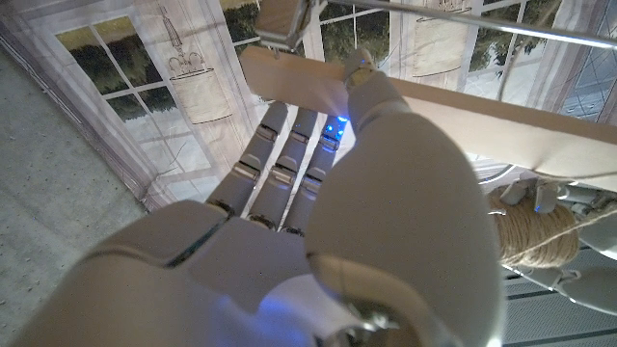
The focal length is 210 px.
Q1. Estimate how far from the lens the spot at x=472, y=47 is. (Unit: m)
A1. 0.488 meters.

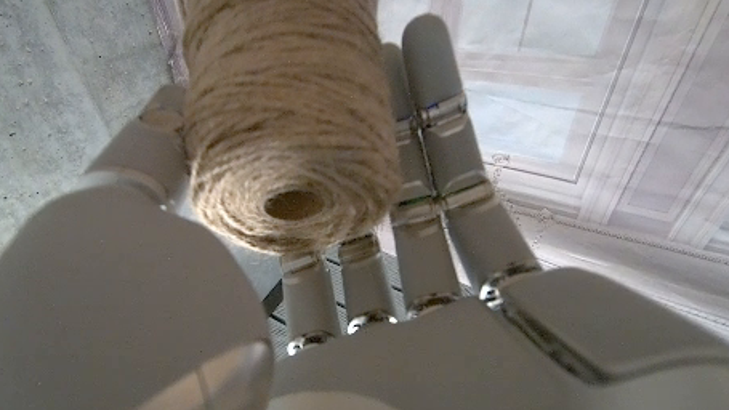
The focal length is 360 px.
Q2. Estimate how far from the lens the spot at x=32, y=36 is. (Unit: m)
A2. 0.611 meters.

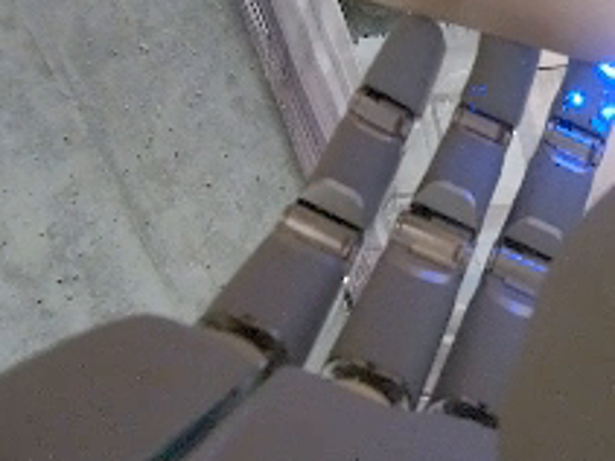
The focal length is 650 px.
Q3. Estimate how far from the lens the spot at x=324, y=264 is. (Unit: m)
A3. 0.120 meters.

